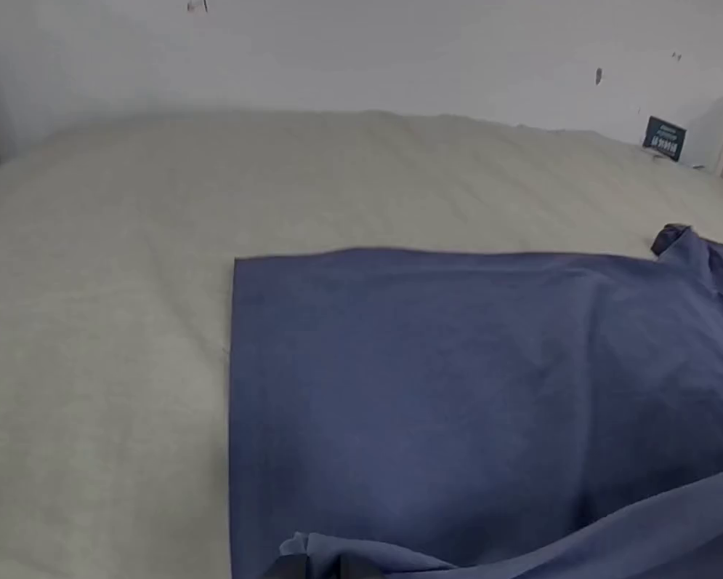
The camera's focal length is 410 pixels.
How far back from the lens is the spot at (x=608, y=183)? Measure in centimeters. Around 62.6 centimeters.
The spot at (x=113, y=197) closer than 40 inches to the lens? yep
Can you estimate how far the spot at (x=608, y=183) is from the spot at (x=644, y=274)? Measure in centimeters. About 34.0 centimeters.
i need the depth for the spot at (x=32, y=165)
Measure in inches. Estimated at 23.1 inches.
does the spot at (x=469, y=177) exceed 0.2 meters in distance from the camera yep
